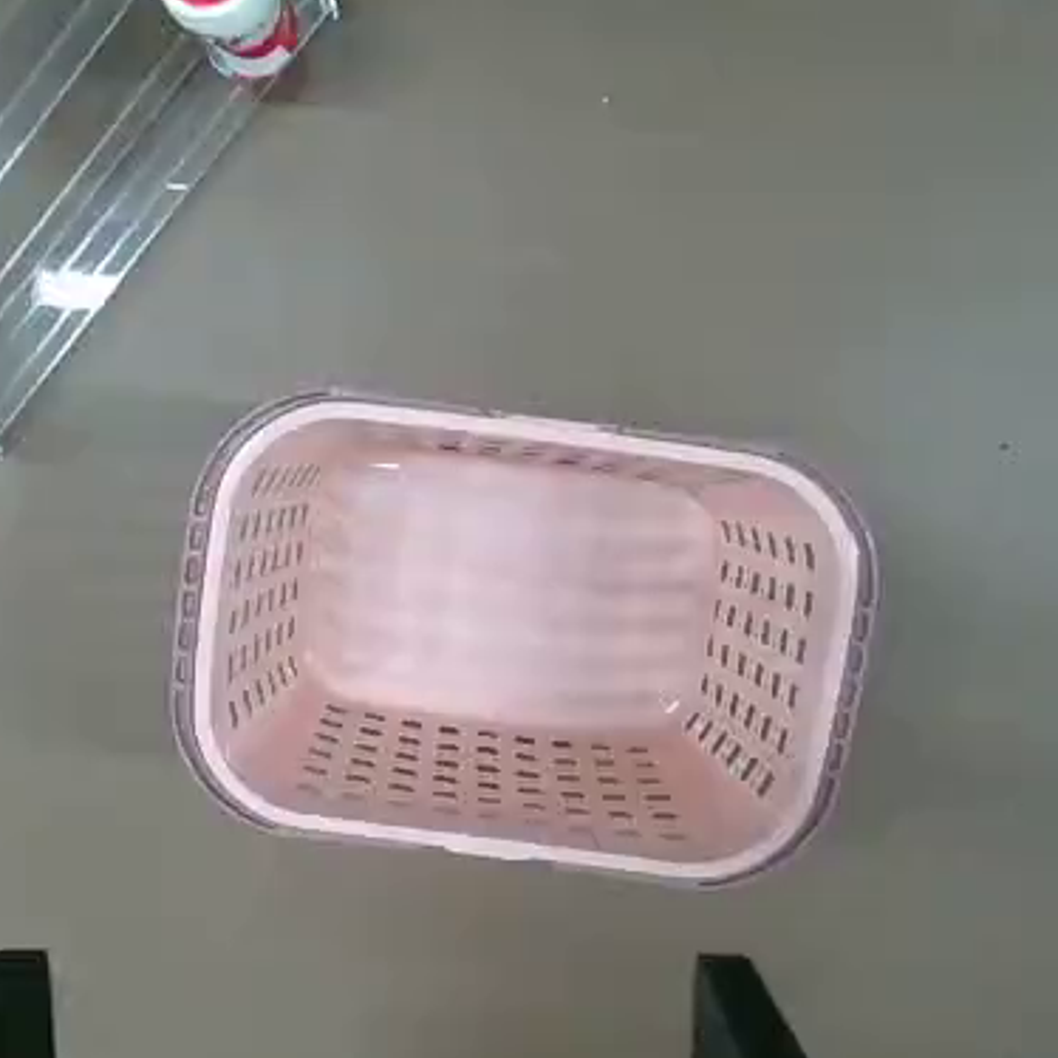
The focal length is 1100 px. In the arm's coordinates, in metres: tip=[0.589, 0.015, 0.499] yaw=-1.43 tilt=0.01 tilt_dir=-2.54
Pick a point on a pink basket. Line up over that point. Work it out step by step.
Pink basket: pixel (519, 841)
Where the gripper would land: (434, 587)
Gap right in the picture ≈ 0.040 m
Gap up in the picture ≈ -0.100 m
Picture right, in the arm's axes = (cos(yaw), sin(yaw)) = (cos(-1.43), sin(-1.43)) = (0.140, -0.990)
Picture up, in the arm's axes = (-sin(yaw), cos(yaw)) = (0.990, 0.140)
Move = gap right * picture right + gap up * picture up = 0.040 * (0.140, -0.990) + (-0.100) * (0.990, 0.140) = (-0.093, -0.054) m
New position = tip + move = (0.589, 0.015) + (-0.093, -0.054) = (0.496, -0.039) m
Distance to move = sqrt((-0.093)^2 + (-0.054)^2) = 0.108 m
Already lined up (within 0.02 m)? 0.108 >= 0.02, so no
